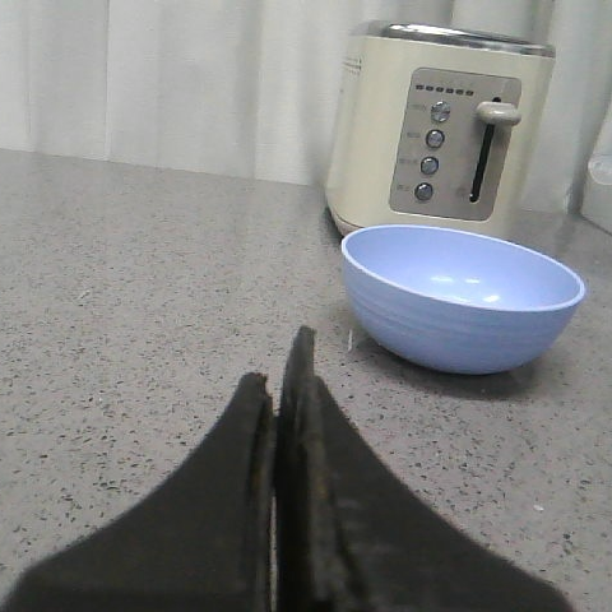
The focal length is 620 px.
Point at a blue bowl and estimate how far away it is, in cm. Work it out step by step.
Location: (474, 318)
Endpoints: (345, 279), (566, 323)
Span in pixels = sqrt((566 - 345)^2 + (323 - 279)^2) = 225 px
Actual span: about 11.3 cm
Distance = focal length * actual span / span in pixels = 620 * 11.3 / 225 = 31.1 cm
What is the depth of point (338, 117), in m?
0.601
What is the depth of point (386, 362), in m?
0.352
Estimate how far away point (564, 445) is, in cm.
29.3
